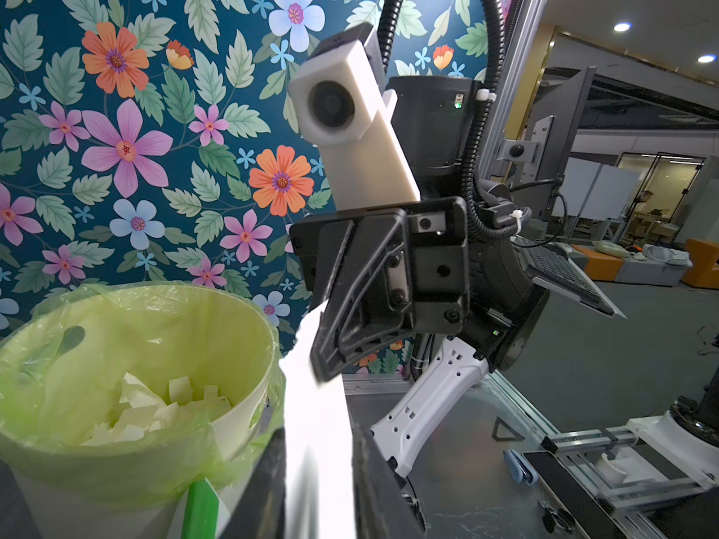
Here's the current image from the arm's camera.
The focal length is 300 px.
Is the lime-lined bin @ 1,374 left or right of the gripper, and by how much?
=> left: 0.280 m
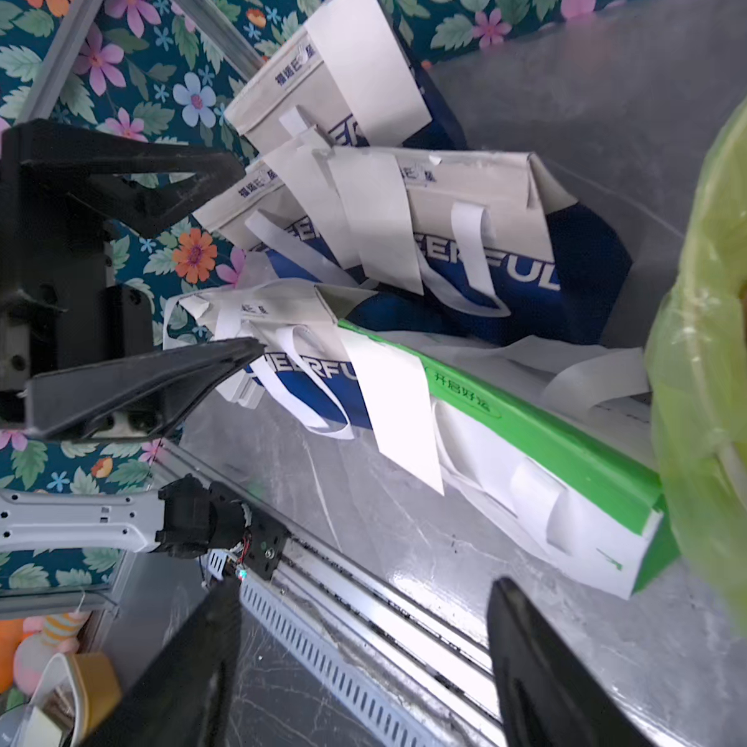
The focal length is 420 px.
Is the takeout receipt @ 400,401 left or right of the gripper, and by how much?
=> right: 0.031 m
